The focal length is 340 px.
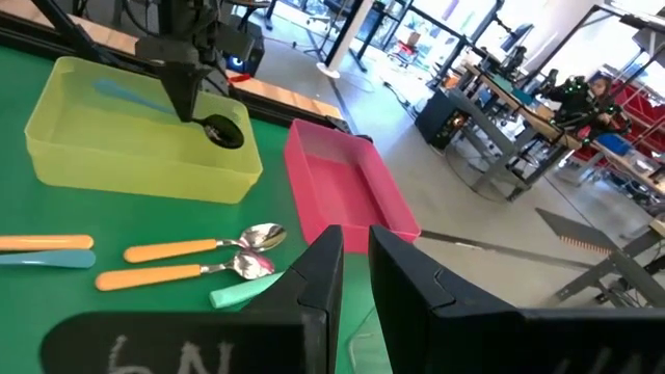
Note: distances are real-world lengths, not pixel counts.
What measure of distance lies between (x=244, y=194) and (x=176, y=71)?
0.589 feet

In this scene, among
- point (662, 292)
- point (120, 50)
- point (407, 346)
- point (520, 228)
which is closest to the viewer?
point (407, 346)

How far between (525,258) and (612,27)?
3090mm

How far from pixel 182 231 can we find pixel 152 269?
2.79 inches

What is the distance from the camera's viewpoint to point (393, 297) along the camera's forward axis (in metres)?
0.082

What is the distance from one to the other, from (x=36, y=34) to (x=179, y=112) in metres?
0.309

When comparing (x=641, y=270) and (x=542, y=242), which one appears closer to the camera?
(x=641, y=270)

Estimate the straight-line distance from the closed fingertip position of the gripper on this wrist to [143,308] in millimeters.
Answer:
306

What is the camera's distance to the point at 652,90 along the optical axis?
13.212 ft

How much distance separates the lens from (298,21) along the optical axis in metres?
4.439

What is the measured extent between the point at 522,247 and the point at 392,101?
2260 mm

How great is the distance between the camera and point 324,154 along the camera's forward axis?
0.685 meters

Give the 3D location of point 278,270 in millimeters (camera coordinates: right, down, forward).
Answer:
(-67, 111, 437)

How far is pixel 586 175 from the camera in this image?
198.48 inches

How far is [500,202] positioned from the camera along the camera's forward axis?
336.9 centimetres

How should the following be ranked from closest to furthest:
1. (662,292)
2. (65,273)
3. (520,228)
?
(65,273) → (662,292) → (520,228)

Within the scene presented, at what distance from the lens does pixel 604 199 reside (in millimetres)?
4966

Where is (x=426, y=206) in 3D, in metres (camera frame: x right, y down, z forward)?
(0.736, 0.166, 2.589)

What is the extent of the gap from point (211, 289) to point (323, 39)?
424.3 centimetres

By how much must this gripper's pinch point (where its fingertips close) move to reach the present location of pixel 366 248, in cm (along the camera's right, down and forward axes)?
(4.5, 8.1, 41.7)

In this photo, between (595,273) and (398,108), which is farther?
(398,108)

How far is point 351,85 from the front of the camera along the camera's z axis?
3910mm

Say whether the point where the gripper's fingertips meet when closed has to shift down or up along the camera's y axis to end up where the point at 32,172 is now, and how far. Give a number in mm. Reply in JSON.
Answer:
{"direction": "up", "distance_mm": 31}

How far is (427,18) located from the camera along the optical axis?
183.85 inches

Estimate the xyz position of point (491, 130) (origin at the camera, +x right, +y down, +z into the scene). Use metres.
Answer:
(1.544, -0.518, 3.213)

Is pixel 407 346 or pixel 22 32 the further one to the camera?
pixel 22 32

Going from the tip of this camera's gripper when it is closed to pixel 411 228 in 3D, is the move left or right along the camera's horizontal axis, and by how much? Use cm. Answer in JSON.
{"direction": "right", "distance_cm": 12.3}
